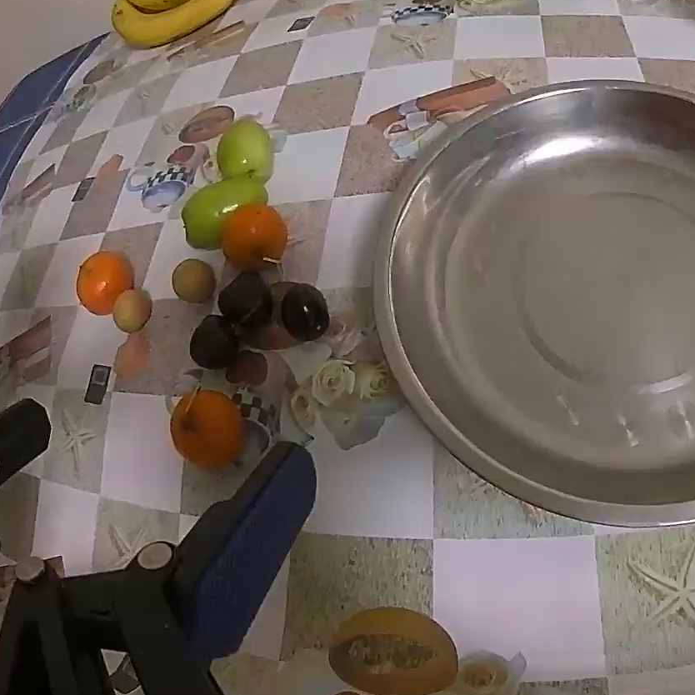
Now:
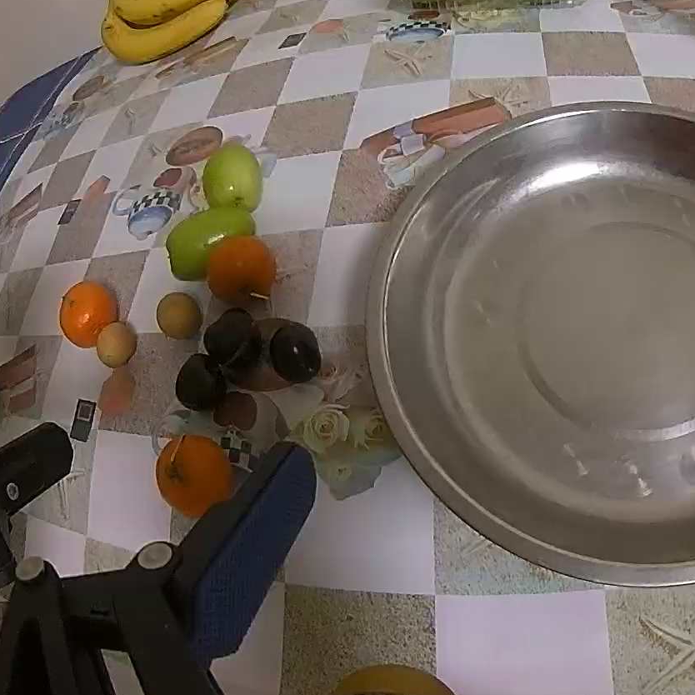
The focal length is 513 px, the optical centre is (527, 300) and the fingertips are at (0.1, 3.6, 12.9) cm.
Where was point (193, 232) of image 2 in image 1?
[208, 204]
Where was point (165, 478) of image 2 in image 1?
[179, 430]
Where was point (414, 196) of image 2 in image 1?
[417, 167]
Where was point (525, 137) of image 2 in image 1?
[522, 112]
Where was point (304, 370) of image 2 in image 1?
[313, 328]
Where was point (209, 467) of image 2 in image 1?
[222, 417]
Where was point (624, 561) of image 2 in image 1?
[612, 501]
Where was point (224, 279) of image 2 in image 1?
[238, 246]
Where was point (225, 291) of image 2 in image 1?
[238, 256]
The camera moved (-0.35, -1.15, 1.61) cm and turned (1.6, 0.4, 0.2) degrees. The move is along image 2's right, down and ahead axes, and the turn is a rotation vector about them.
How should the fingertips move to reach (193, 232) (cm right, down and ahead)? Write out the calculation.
In image 1: (208, 204)
Lens distortion: too large to triangulate
Depth ≈ 23.2 cm
Right of the camera ≈ -18.0 cm
Down from the camera ≈ -3.7 cm
From the fingertips = (right, down, depth) - fingertips = (-18.0, -3.7, 23.2) - (0.1, 3.6, 12.9) = (-18.1, -7.3, 10.3) cm
Between the fingers? no
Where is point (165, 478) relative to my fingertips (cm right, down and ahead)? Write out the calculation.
In image 1: (179, 430)
Lens distortion: too large to triangulate
Depth ≈ 16.8 cm
Right of the camera ≈ -15.4 cm
Down from the camera ≈ 7.6 cm
From the fingertips = (right, down, depth) - fingertips = (-15.4, 7.6, 16.8) - (0.1, 3.6, 12.9) = (-15.5, 4.0, 3.9) cm
Between the fingers? no
